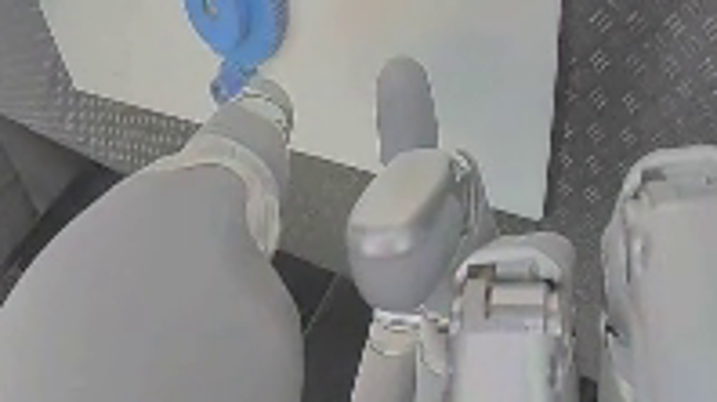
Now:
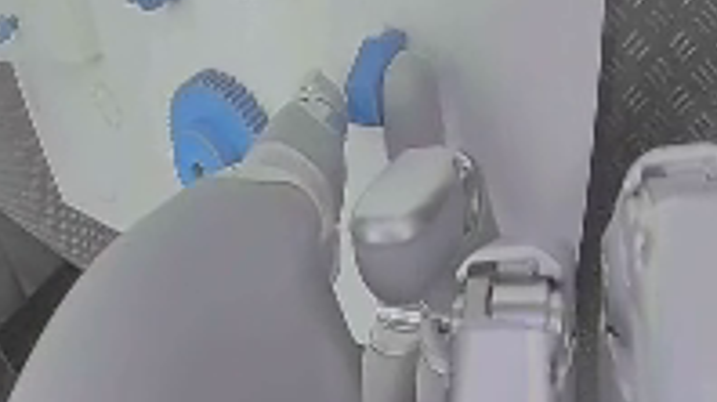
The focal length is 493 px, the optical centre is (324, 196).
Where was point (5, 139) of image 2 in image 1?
[14, 37]
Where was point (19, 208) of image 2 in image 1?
[30, 107]
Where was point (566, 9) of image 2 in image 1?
out of view
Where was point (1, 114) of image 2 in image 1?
[10, 10]
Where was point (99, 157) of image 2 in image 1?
[109, 27]
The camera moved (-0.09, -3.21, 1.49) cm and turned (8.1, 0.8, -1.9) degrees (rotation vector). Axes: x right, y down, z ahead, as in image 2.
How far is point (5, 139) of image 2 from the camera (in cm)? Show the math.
In image 1: (14, 37)
Lens distortion: too large to triangulate
Depth by eye ≈ 42.3 cm
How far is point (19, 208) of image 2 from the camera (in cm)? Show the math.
In image 1: (30, 107)
Lens distortion: too large to triangulate
Depth by eye ≈ 50.1 cm
